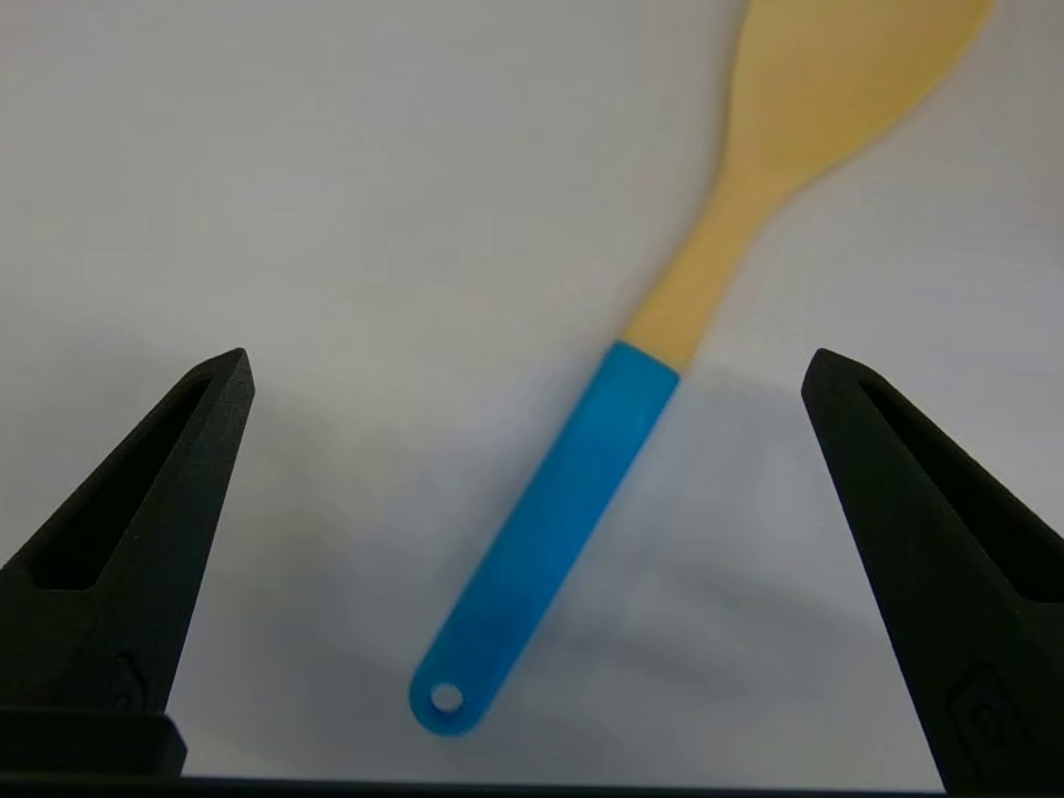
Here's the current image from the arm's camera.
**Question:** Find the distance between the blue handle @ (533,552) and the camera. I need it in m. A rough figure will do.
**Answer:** Roughly 0.16 m.

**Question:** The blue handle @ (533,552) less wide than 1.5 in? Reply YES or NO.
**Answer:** YES.

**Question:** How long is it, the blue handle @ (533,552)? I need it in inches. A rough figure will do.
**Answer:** Roughly 4 in.

